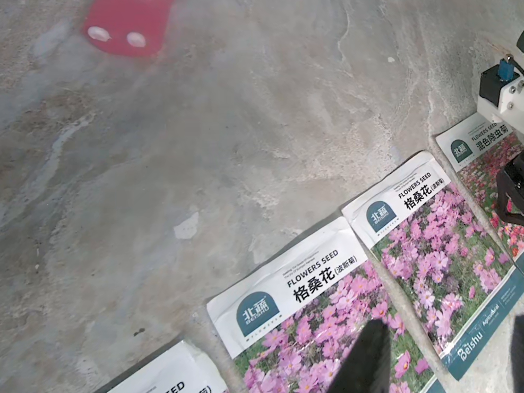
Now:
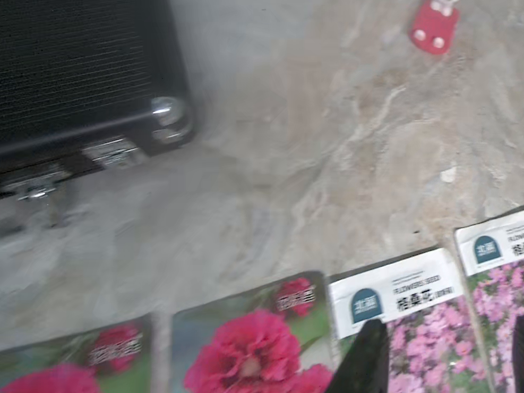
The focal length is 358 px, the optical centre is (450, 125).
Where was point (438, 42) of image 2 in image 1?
[135, 39]
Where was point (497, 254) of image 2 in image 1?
[273, 311]
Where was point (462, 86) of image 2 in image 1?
[194, 95]
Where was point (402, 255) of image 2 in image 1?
[114, 380]
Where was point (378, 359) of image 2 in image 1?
on the gripper
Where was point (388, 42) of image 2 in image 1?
[46, 53]
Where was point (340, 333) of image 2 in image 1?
out of view
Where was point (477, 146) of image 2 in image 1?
[228, 174]
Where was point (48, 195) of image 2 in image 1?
out of view
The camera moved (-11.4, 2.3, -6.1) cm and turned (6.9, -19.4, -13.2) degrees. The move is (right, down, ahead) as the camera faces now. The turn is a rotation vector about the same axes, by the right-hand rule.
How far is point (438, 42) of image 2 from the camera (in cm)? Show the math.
Match in image 1: (135, 39)
Lens distortion: small
Without the rotation = (135, 39) rotated by (-6.9, 19.4, 13.2) degrees = (326, 52)
Parallax in x = 326 - 438 = -112 px
Pixels from centre = 326 - 450 = -124 px
Depth = (focal length * move right - pixels from centre * move ahead) / parallax = (358 * (-11.4) - (-124) * (-6.1)) / (-112) = (-4081.2 - 756.4) / (-112) = -4837.6 / (-112) = 43.2 cm
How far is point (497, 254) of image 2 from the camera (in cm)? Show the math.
Match in image 1: (273, 311)
Lens distortion: small, but non-square pixels can throw off triangulation
Depth: about 34.8 cm
